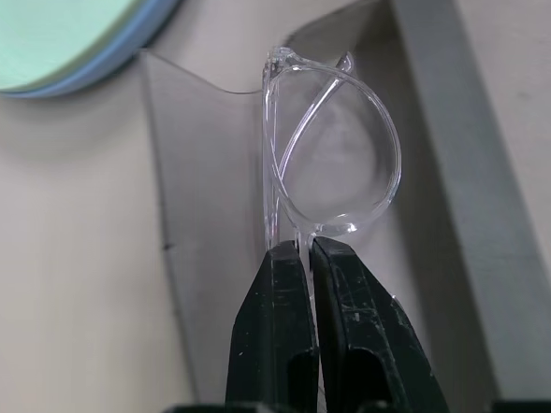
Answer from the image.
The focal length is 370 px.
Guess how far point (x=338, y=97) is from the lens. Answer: 12.6 centimeters
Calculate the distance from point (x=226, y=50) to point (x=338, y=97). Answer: 6.3 centimeters
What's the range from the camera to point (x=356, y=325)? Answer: 6.4 centimeters
